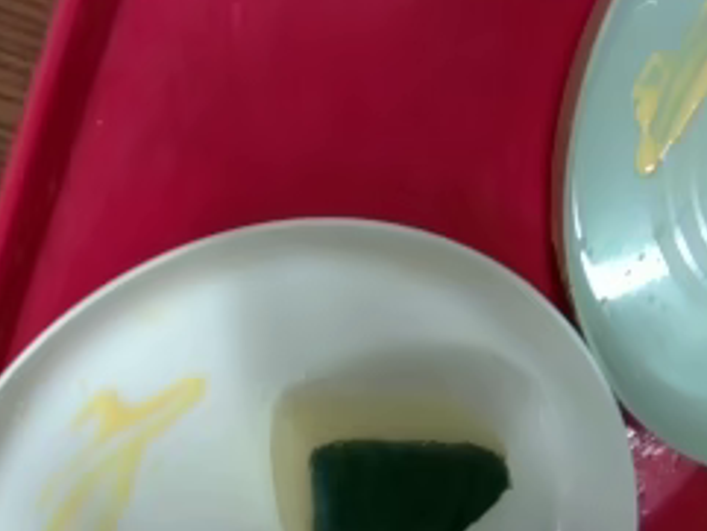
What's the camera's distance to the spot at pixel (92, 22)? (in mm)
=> 207 millimetres
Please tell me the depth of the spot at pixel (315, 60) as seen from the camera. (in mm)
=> 228 millimetres
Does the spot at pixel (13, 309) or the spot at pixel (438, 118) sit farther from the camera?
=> the spot at pixel (438, 118)
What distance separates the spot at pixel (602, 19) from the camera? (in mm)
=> 243 millimetres
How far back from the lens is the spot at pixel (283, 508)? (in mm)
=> 242 millimetres
